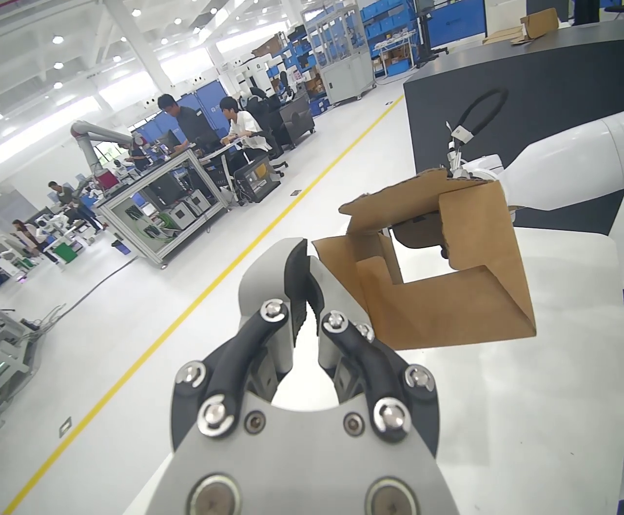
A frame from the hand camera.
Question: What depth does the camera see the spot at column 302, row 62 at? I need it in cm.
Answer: 649.3

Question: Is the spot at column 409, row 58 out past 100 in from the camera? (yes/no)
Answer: yes

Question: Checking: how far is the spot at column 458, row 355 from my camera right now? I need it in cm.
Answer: 36.4

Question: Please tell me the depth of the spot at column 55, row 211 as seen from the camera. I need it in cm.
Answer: 568.8

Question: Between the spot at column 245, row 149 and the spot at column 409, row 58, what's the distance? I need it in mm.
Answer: 5052

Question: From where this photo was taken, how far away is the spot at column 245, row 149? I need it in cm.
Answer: 313.7

